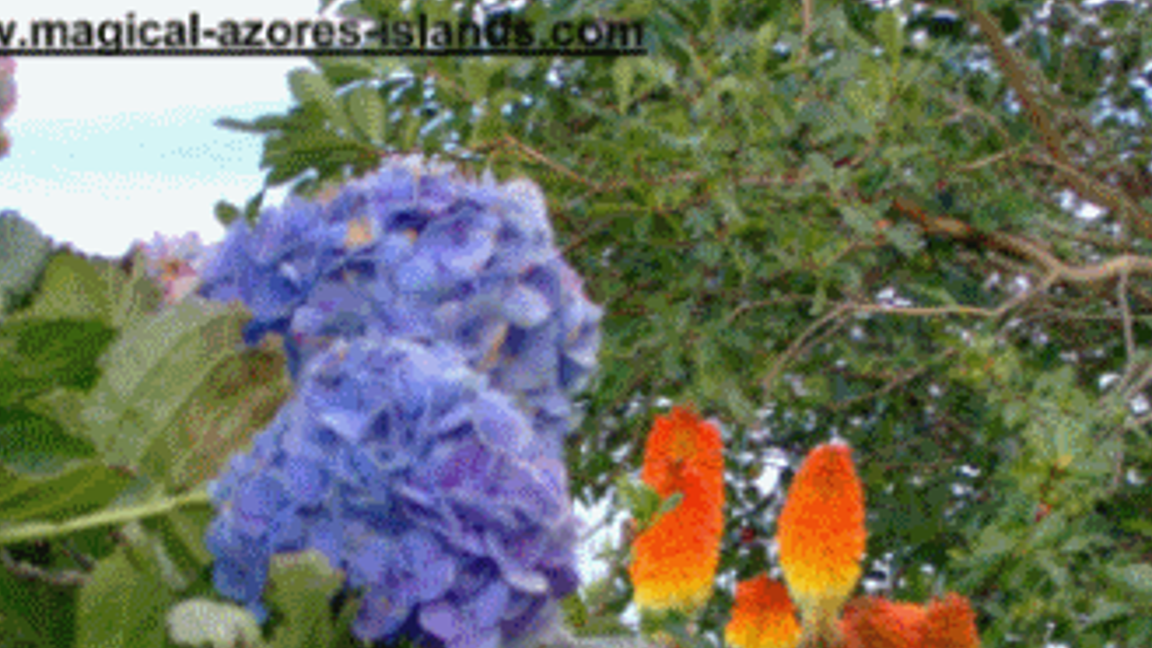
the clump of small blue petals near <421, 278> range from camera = 137 centimetres
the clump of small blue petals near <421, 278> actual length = 18 centimetres
